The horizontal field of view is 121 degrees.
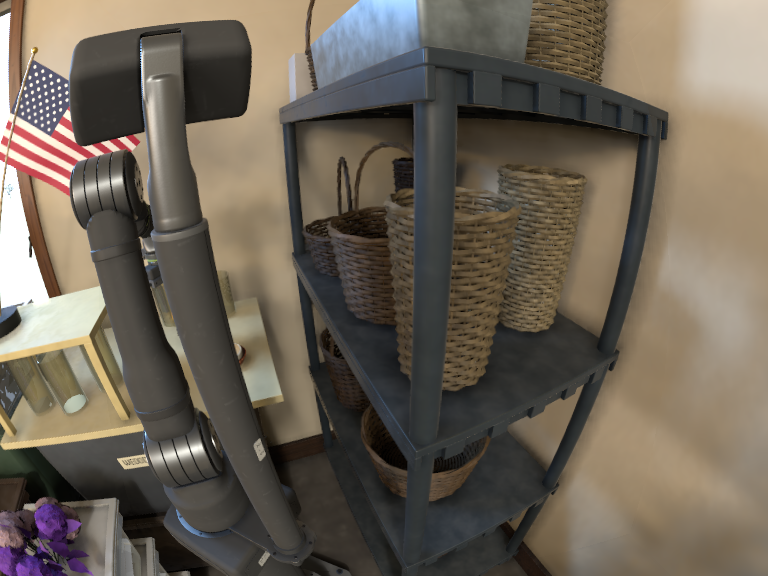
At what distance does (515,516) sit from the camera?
0.811 m

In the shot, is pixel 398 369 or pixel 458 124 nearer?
pixel 398 369

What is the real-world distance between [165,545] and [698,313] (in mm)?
1669

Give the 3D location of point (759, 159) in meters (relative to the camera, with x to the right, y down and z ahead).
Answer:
(0.582, -0.199, 0.318)

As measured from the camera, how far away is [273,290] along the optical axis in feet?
4.181

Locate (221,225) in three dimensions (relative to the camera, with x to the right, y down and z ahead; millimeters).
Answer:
(-537, -206, 1106)

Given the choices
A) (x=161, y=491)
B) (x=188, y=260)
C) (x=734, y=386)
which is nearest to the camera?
(x=188, y=260)

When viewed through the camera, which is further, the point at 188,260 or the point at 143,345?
the point at 143,345

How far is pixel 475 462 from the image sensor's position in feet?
2.564

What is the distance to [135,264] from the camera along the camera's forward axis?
1.342 ft

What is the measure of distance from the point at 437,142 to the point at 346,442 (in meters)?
0.988

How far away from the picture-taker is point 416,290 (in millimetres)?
388

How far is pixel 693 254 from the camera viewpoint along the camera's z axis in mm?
478

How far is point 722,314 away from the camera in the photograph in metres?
0.435

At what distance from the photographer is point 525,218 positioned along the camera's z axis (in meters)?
0.626

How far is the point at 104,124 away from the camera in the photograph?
0.226 meters

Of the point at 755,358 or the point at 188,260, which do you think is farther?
the point at 755,358

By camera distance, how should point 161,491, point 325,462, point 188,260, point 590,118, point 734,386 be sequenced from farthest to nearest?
point 325,462 → point 161,491 → point 734,386 → point 590,118 → point 188,260

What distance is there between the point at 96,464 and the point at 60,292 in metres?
0.619

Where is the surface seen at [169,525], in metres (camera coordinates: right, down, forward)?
(-0.412, 0.456, 0.507)

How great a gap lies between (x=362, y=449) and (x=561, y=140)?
39.70 inches

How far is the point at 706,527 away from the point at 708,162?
73.5 centimetres

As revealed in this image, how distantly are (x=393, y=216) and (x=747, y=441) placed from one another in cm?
75.8
